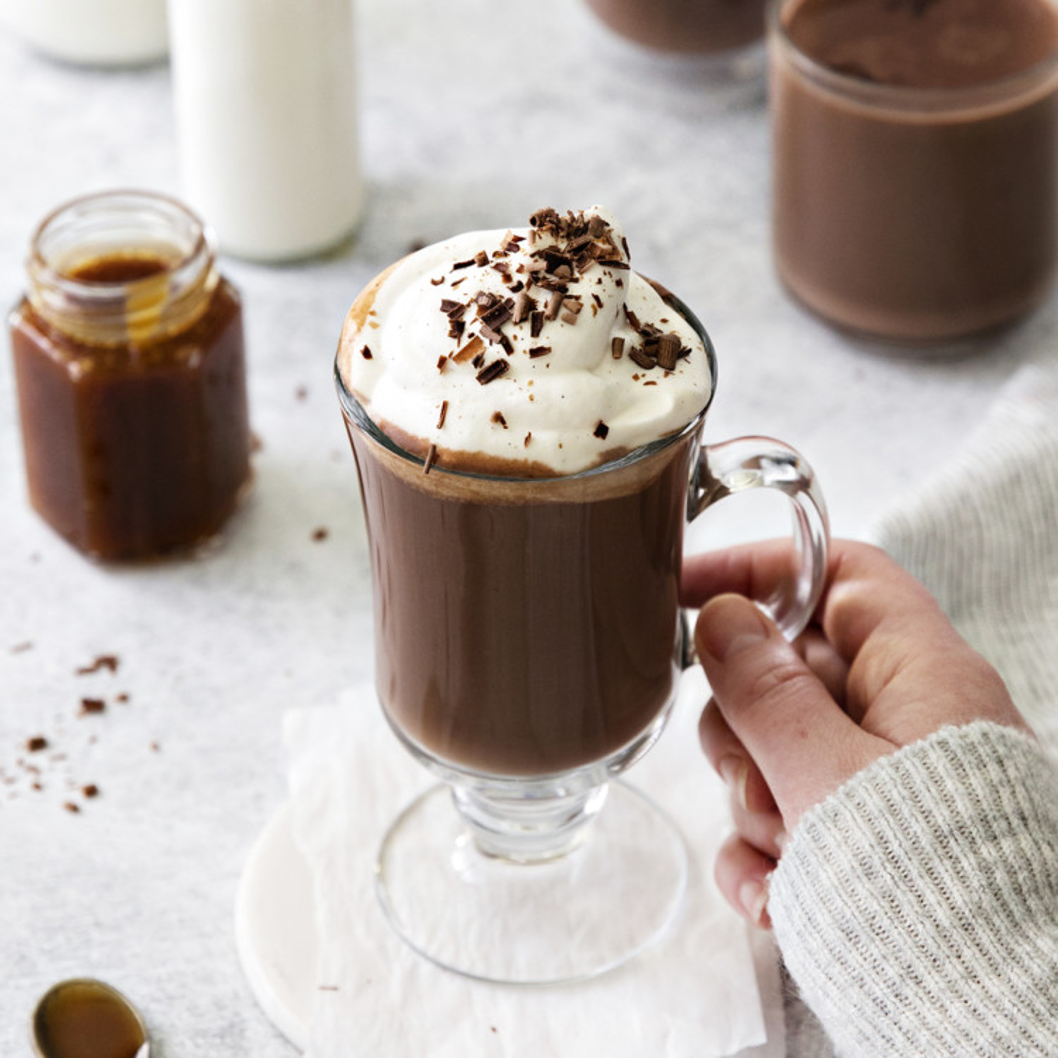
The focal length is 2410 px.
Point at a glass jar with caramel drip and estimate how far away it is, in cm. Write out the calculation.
Pixel: (131, 378)
Endpoints: (114, 192), (146, 556)
Size in the image = sqrt((146 - 114)^2 + (556 - 192)^2) = 365 px
Actual size: about 9.7 cm
Distance = focal length * actual size / size in the image = 2410 * 9.7 / 365 = 64.0 cm
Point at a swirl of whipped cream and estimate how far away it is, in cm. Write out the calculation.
Pixel: (522, 351)
Endpoints: (342, 346), (706, 354)
Size in the image = sqrt((706 - 342)^2 + (354 - 346)^2) = 364 px
Actual size: about 7.2 cm
Distance = focal length * actual size / size in the image = 2410 * 7.2 / 364 = 47.7 cm
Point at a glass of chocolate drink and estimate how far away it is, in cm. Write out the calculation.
Pixel: (539, 581)
Endpoints: (533, 982), (545, 209)
Size in the image = sqrt((545 - 533)^2 + (982 - 209)^2) = 773 px
Actual size: about 15.9 cm
Distance = focal length * actual size / size in the image = 2410 * 15.9 / 773 = 49.6 cm
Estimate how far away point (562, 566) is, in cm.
48.6
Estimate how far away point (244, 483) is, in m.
0.677
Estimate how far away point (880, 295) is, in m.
0.719
